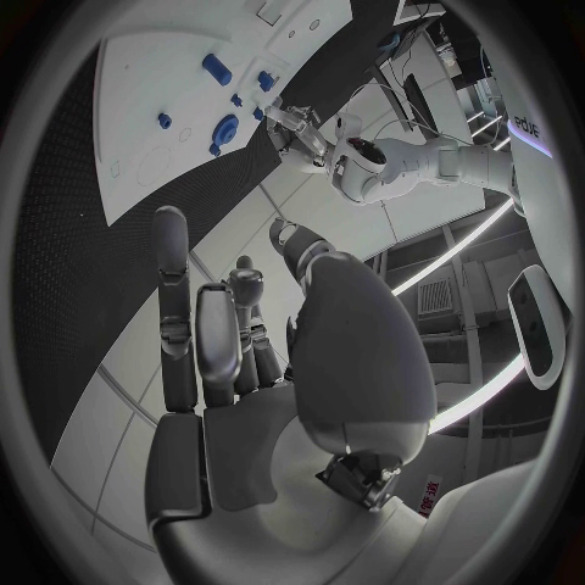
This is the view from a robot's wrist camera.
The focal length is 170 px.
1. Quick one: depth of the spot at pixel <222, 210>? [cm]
80.9
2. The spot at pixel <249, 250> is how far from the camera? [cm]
169.8
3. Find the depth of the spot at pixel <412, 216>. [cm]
130.0
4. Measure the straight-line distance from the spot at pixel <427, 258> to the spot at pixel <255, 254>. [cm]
305.1
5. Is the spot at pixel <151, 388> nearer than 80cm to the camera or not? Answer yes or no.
no
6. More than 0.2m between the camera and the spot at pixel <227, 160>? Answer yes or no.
yes
